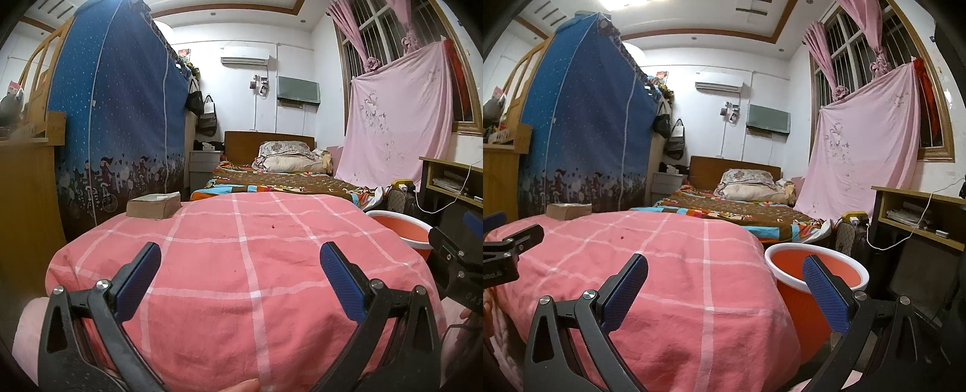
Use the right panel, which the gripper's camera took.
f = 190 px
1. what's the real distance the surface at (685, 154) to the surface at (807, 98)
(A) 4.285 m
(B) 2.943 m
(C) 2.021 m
(C)
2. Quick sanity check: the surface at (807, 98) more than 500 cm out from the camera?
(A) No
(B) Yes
(A)
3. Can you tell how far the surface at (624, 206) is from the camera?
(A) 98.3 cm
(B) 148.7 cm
(B)
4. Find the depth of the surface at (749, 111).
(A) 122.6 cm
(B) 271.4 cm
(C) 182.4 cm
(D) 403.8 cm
(B)
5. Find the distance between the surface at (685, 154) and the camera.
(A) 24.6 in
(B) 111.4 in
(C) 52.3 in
(B)
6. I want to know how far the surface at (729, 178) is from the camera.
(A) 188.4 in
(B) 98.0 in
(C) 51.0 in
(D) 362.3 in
(B)
